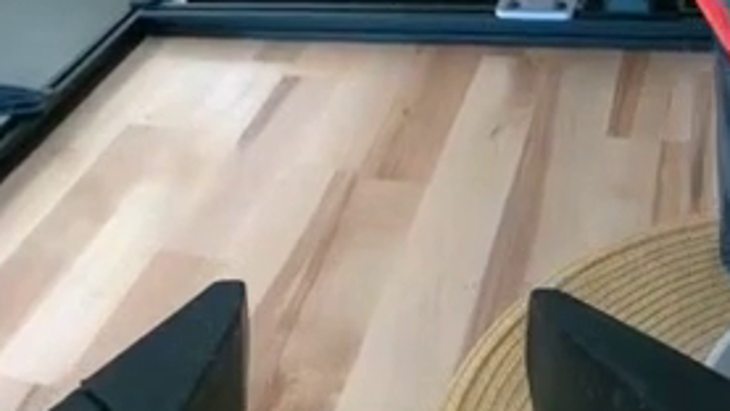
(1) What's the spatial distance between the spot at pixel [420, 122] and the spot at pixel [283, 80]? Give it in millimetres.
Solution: 116 millimetres
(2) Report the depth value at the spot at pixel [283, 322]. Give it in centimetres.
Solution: 40.7 centimetres
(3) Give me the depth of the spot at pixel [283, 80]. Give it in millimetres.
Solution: 585 millimetres
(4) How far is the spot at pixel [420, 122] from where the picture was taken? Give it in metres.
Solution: 0.521 metres
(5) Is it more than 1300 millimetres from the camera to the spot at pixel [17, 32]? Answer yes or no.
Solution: Yes
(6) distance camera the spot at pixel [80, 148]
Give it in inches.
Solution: 21.8 inches
